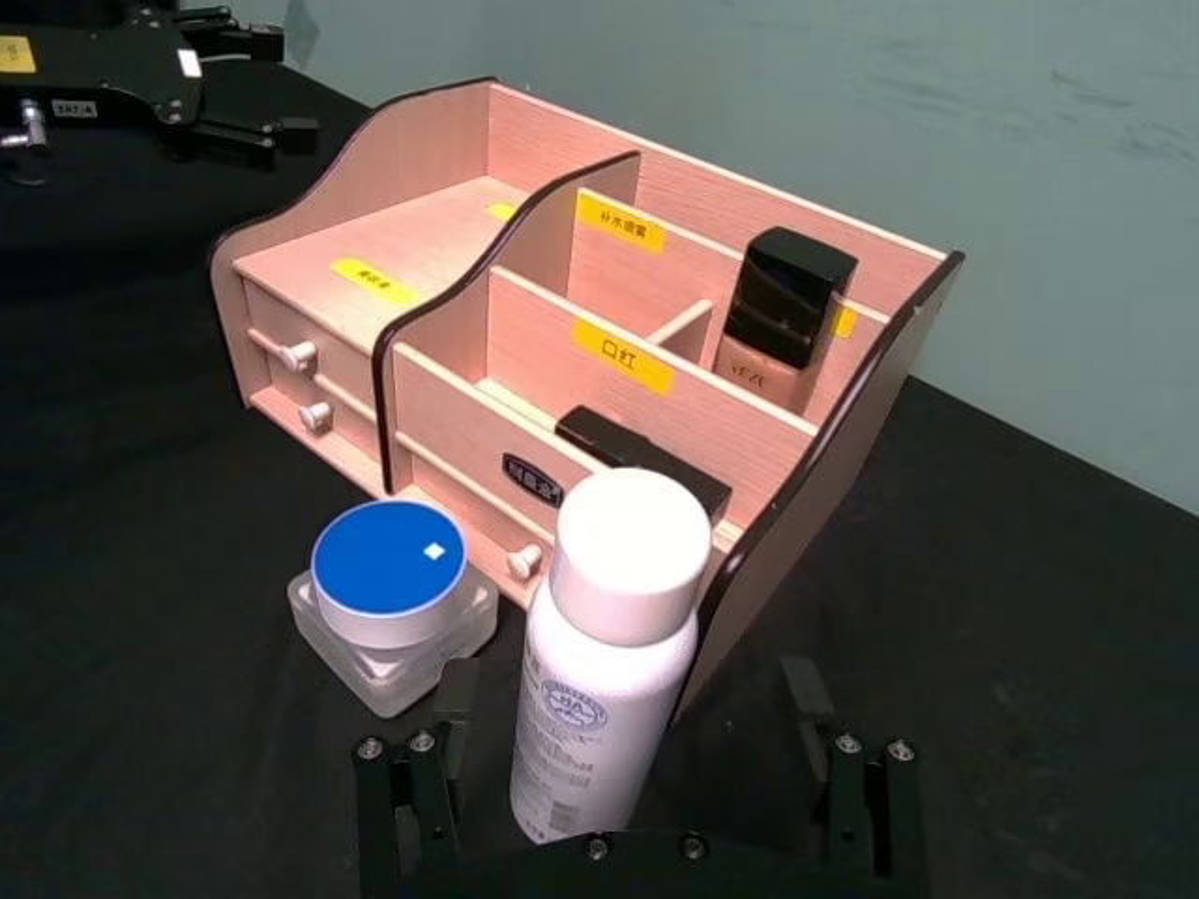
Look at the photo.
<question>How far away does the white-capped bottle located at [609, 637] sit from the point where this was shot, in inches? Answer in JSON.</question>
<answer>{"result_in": 6}</answer>
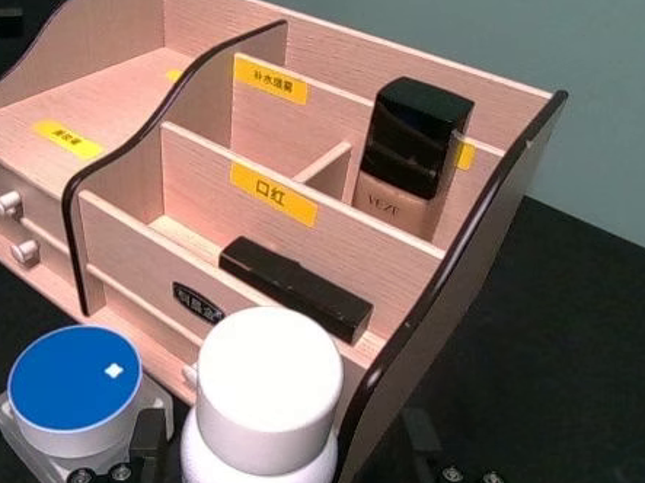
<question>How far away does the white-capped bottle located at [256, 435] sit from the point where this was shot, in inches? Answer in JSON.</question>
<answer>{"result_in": 5}</answer>
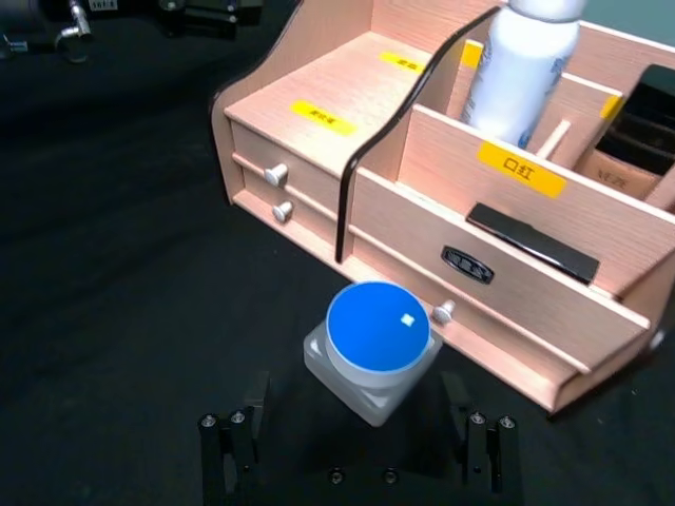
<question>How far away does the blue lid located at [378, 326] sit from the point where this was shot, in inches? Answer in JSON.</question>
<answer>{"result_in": 8}</answer>
